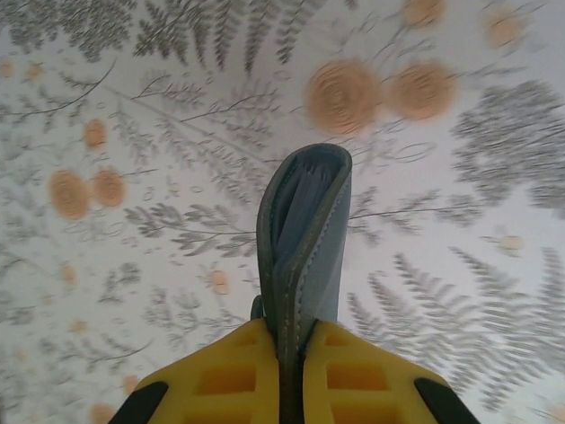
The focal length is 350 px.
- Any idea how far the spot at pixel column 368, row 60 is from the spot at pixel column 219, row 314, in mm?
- 186 mm
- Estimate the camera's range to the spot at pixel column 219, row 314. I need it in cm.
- 24.4 cm
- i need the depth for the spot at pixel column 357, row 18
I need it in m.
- 0.180 m
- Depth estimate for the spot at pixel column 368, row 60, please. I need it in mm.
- 183 mm
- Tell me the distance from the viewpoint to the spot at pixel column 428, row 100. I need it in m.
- 0.177 m
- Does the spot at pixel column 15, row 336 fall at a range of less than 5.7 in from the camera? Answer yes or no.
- no
